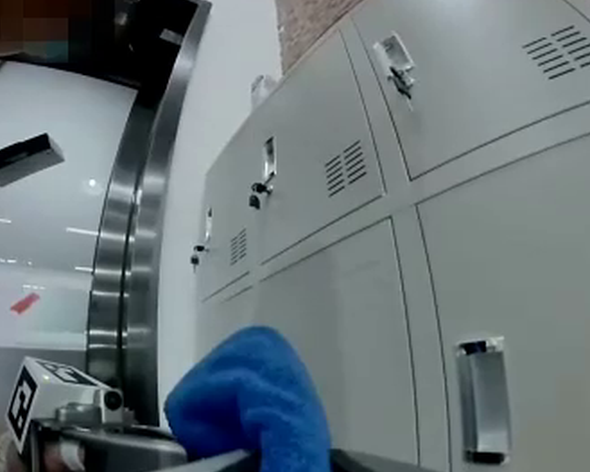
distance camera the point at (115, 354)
About 663mm
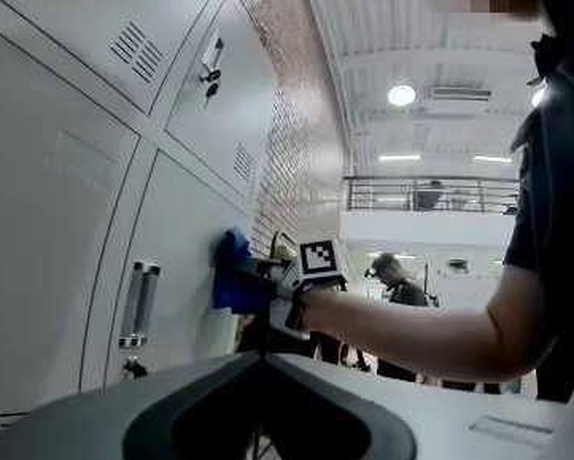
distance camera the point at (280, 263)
About 397mm
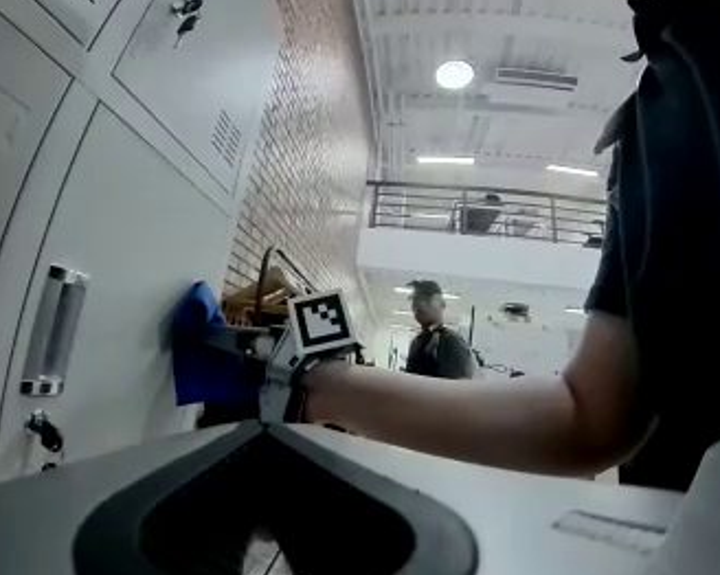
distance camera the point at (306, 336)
About 351mm
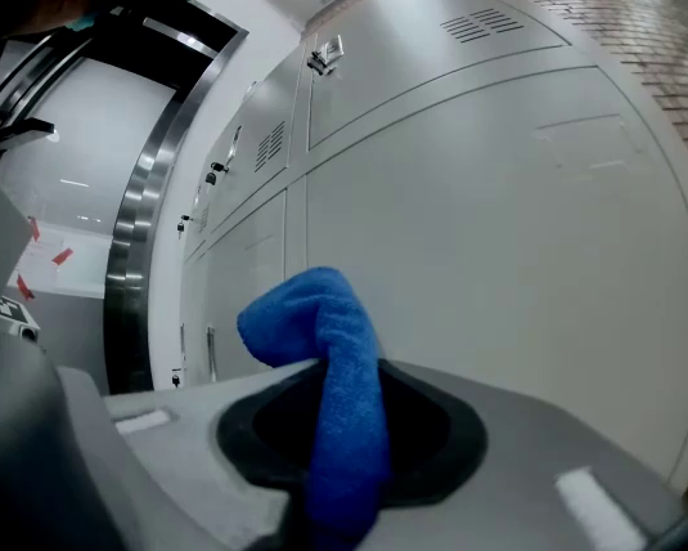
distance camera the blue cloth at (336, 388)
About 85mm
